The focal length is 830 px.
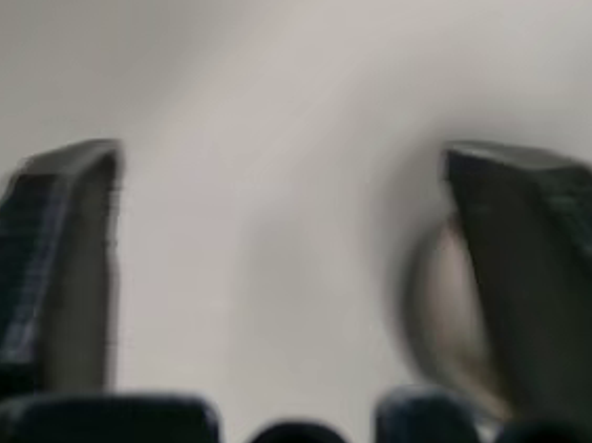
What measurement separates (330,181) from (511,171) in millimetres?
94

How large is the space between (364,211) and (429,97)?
1.27 inches

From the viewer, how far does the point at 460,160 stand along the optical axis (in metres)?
0.102

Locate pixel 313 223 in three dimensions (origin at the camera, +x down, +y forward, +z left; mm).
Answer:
(0, 177, -3)

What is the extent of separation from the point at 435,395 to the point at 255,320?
0.102 m

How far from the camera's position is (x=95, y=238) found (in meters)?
0.086

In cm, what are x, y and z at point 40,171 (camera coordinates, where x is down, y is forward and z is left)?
(-0.5, 8.2, 2.6)

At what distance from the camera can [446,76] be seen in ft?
0.636

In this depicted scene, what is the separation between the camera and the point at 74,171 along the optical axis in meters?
0.083

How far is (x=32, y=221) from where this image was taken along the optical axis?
74 mm

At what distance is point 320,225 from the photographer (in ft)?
0.583

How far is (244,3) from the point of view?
0.603 feet

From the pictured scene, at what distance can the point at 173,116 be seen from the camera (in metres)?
0.173

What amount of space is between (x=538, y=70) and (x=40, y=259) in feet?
0.518

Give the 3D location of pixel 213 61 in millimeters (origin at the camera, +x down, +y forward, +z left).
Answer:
(-35, 179, 18)

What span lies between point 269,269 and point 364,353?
26 millimetres

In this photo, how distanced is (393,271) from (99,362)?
0.106 m

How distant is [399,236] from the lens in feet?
0.597
